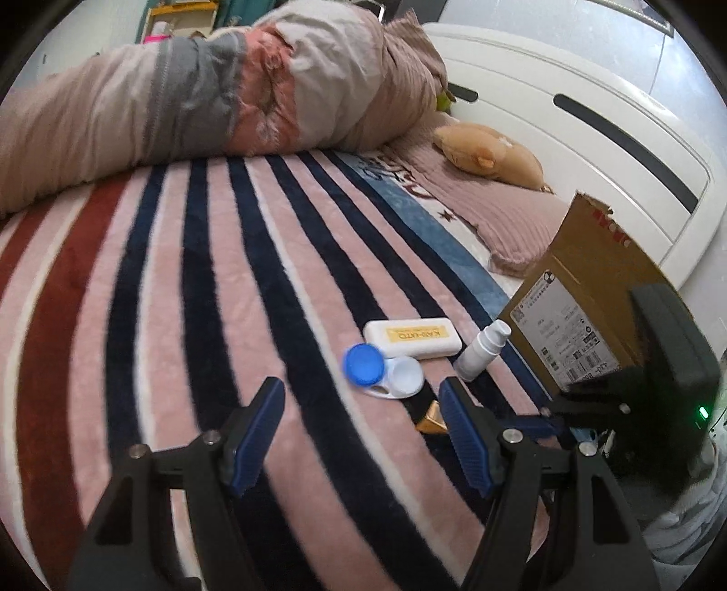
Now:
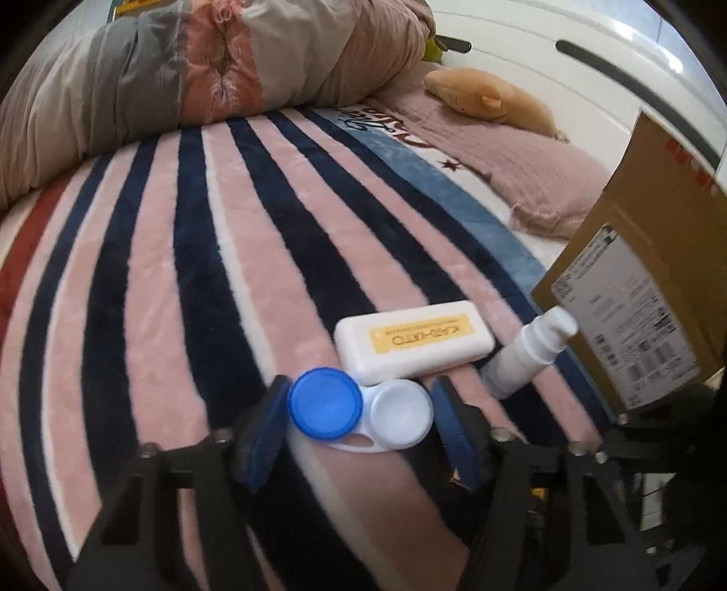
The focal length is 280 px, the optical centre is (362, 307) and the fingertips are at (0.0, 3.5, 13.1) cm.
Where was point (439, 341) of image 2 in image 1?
[427, 339]
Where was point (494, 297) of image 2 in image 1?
[466, 318]
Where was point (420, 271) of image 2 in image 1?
[417, 298]
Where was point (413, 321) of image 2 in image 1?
[411, 326]
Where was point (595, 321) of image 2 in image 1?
[541, 337]
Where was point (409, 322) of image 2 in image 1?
[409, 327]
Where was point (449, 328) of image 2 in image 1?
[433, 332]
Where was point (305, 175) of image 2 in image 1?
[337, 220]
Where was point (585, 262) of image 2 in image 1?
[533, 296]
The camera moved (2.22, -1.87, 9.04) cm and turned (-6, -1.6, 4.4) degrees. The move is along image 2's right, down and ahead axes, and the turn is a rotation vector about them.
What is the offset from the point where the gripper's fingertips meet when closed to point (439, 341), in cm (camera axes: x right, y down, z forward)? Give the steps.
Match in image 1: (427, 339)
Lens distortion: small
Corrected for the turn = (427, 339) rotated by (6, 1.6, -4.4) degrees = (436, 304)
Disparity in y = 304 − 341 = -37 px
Pixels from centre = 304 − 307 = -3 px
Depth = (focal length × move down − pixels from centre × move ahead) ÷ disparity = (280 × (-1.87) − (-3) × 9.04) ÷ (-37) = (-523.6 − (-27.12)) ÷ (-37) = -496.48 ÷ (-37) = 13.4 cm
Right of the camera = (x − centre x) × depth ÷ focal length = (439 − 362) × 13.4 ÷ 280 = 3.7 cm
Down from the camera = (y − centre y) × depth ÷ focal length = (341 − 307) × 13.4 ÷ 280 = 1.6 cm
Offset = (right, down, depth) − fingertips = (3.7, 1.6, 13.4) − (0.0, 3.5, 13.1) = (3.7, -1.9, 0.3) cm
Between the fingers? maybe
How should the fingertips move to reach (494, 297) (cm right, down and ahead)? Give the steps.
Match in image 1: (466, 318)
Lens distortion: too large to triangulate
Depth by eye ≈ 18.9 cm
Right of the camera ≈ 9.7 cm
Down from the camera ≈ -0.8 cm
Offset = (right, down, depth) − fingertips = (9.7, -0.8, 18.9) − (0.0, 3.5, 13.1) = (9.7, -4.3, 5.8) cm
Between the fingers? no
